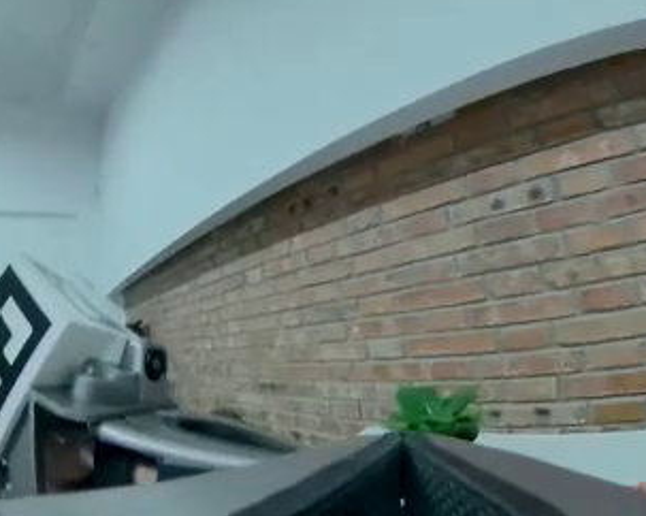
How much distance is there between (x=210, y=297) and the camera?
1.539 metres

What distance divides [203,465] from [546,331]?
671mm

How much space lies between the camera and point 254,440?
0.536 feet

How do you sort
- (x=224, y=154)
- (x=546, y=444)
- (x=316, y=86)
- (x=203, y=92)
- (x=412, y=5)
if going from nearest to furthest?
(x=546, y=444) < (x=412, y=5) < (x=316, y=86) < (x=224, y=154) < (x=203, y=92)

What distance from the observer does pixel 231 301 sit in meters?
1.398

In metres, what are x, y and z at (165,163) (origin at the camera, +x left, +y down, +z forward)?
(0.800, -0.470, 1.588)

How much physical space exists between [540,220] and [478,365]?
35.9 centimetres

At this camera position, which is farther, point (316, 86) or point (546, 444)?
point (316, 86)

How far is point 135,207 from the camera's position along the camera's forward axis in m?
1.942

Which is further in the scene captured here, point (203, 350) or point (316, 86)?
point (203, 350)

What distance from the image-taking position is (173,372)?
1.932 m

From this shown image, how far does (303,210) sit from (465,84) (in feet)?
2.098

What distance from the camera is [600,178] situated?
479mm

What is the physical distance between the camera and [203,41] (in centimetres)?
139.1

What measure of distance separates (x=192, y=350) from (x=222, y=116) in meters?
1.179

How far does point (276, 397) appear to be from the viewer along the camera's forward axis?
119.0cm

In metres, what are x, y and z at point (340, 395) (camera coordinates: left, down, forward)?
(-0.041, 0.427, 0.958)

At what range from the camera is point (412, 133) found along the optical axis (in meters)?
0.788

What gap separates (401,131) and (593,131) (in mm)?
442

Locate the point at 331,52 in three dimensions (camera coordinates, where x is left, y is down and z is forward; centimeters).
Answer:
(-0.1, -56.1, 81.4)

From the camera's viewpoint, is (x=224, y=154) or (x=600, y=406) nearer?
(x=600, y=406)

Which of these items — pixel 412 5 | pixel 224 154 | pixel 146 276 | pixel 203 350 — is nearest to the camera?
pixel 412 5

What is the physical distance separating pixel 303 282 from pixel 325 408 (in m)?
0.421
